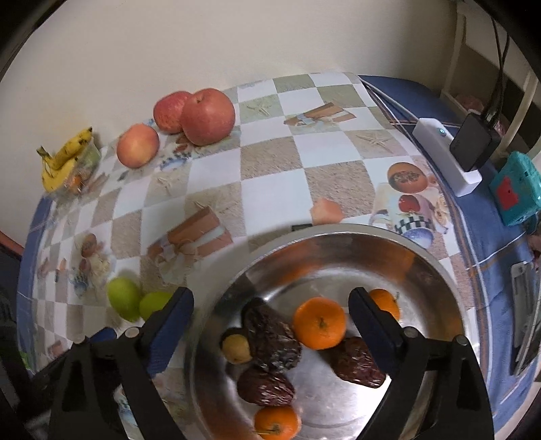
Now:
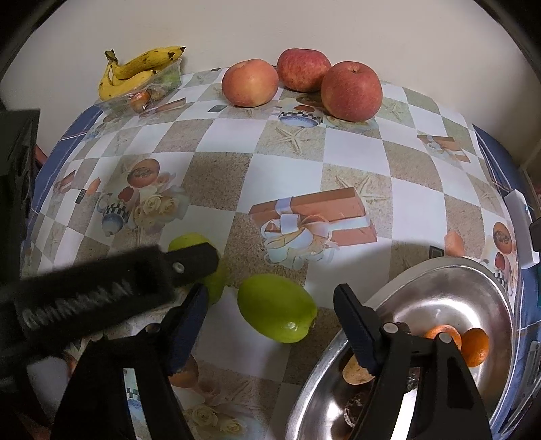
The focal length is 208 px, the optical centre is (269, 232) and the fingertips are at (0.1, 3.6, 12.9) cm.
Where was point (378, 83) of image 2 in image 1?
[222, 98]
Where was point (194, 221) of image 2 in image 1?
[120, 270]
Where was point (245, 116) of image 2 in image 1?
[139, 175]
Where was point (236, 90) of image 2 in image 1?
[126, 159]
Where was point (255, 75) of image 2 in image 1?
[133, 141]
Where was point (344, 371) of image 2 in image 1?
[224, 352]
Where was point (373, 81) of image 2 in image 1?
[214, 101]
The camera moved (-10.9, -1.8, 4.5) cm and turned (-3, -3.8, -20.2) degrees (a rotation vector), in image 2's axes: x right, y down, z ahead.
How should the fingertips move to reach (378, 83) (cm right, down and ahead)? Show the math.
In image 1: (222, 98)
Lens distortion: too large to triangulate
Estimated depth ≈ 16.8 cm
Right of the camera ≈ 12.6 cm
Down from the camera ≈ -17.3 cm
From the fingertips = (right, down, depth) - fingertips = (12.6, -17.3, 16.8) - (0.1, 3.6, 12.9) = (12.5, -20.9, 3.9) cm
Between the fingers? no
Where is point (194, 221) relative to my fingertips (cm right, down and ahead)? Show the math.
In image 1: (120, 270)
Lens distortion: too large to triangulate
Estimated depth ≈ 17.8 cm
Right of the camera ≈ -6.8 cm
Down from the camera ≈ -1.1 cm
From the fingertips = (right, down, depth) - fingertips = (-6.8, -1.1, 17.8) - (0.1, 3.6, 12.9) = (-6.9, -4.7, 4.9) cm
Between the fingers? no
